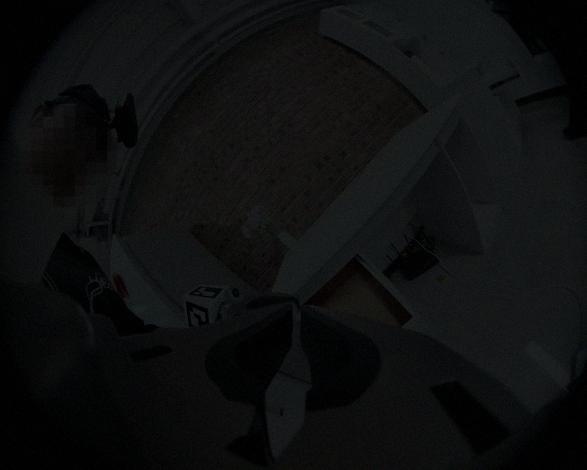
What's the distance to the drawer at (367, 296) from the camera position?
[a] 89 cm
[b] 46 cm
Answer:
b
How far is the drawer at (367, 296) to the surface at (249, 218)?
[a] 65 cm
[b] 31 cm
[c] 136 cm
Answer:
a
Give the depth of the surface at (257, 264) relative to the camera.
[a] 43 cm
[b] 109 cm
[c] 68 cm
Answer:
b
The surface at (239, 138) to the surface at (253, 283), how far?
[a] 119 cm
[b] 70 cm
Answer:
a
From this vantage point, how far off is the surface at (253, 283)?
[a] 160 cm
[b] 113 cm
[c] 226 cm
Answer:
b
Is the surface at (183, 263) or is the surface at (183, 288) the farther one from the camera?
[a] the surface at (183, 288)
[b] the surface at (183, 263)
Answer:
b
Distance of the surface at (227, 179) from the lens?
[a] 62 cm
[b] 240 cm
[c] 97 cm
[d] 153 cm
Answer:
c
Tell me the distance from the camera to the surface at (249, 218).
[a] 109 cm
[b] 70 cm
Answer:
b
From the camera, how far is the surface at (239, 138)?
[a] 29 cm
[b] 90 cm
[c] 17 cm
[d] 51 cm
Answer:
b
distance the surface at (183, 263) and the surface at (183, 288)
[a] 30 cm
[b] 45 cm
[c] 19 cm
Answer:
c
